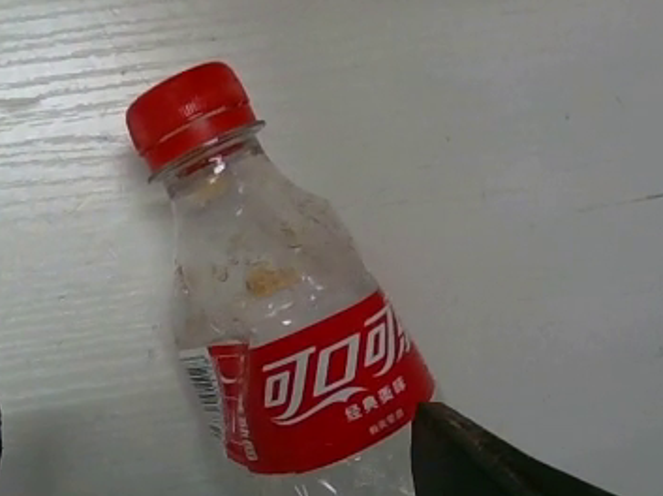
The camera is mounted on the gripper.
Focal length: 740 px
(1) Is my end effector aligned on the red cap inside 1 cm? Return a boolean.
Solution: False
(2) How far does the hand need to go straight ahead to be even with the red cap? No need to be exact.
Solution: About 7 cm
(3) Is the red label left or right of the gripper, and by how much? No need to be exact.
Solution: Right by 3 cm
